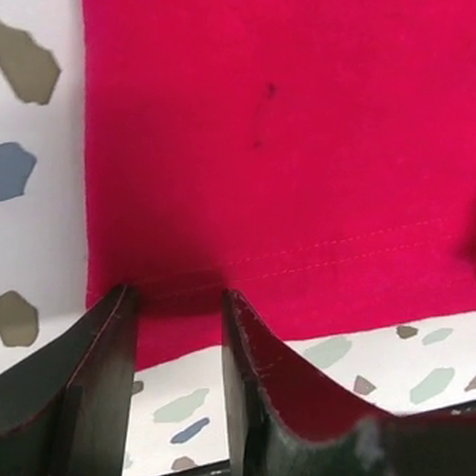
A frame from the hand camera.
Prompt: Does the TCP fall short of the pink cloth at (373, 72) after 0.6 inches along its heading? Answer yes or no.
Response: Yes.

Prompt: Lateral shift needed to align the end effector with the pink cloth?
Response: Right: 1.8 inches.

